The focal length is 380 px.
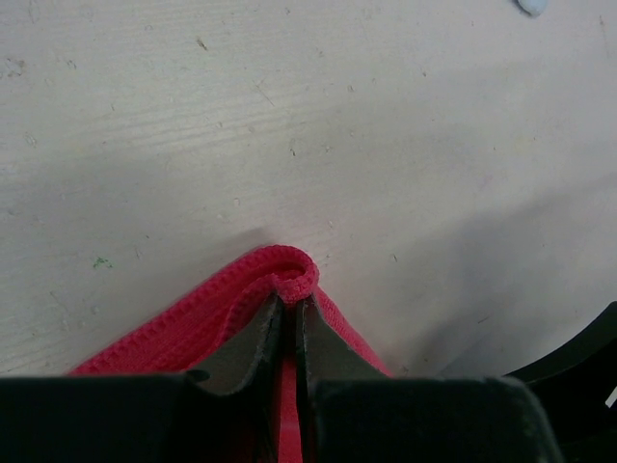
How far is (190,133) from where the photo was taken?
0.14 meters

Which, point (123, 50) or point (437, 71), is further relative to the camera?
point (437, 71)

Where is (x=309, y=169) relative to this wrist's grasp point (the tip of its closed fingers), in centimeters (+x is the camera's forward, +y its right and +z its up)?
(1.7, 0.6, 5.3)

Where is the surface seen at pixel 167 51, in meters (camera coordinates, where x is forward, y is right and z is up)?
(0.135, -0.054, 0.067)

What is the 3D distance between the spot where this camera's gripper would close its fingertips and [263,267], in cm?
1.7

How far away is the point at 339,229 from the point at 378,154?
40mm

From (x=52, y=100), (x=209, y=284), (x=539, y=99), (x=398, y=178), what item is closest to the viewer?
(x=52, y=100)

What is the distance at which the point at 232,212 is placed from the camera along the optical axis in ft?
0.50

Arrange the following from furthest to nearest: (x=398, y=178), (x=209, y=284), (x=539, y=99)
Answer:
(x=539, y=99) > (x=398, y=178) > (x=209, y=284)

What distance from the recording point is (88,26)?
0.12m

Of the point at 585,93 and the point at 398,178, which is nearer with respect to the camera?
the point at 398,178

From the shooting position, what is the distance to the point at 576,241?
0.26 metres

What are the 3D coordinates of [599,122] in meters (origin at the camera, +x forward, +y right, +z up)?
(0.254, 0.194, 0.077)

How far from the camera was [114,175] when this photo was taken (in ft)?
0.44

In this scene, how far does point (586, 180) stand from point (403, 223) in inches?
6.30

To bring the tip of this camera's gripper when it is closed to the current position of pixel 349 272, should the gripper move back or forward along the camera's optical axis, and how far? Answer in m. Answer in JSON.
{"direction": "forward", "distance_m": 0.033}

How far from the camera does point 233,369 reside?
3.07 inches

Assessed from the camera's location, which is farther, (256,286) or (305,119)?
(305,119)

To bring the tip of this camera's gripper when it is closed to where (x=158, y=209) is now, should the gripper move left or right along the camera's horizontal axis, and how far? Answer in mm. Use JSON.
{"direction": "left", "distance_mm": 51}

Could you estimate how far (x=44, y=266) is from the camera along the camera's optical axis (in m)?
0.13

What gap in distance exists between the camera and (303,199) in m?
0.17

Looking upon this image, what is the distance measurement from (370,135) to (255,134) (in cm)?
5.6

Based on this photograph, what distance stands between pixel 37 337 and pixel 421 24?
0.21m

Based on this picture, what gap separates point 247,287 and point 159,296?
34mm

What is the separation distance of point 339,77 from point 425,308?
0.13 metres

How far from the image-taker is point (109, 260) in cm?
13.6

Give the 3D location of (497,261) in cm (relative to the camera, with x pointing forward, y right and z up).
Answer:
(22.7, 11.1, -1.7)
